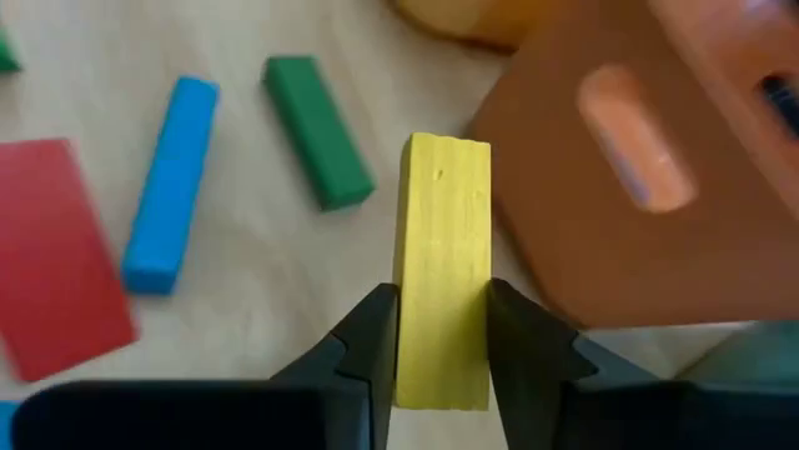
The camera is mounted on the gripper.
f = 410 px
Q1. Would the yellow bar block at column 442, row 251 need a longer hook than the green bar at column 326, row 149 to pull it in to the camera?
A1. no

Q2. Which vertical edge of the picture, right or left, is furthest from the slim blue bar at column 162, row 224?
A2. right

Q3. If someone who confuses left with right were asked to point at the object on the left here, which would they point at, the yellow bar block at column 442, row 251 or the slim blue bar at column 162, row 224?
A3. the yellow bar block

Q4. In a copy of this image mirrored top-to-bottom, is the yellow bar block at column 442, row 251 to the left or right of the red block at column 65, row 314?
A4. right

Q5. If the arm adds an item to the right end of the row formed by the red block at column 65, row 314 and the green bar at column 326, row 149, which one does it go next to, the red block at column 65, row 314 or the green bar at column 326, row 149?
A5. the green bar

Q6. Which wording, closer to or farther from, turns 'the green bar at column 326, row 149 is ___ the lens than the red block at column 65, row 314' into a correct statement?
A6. farther from

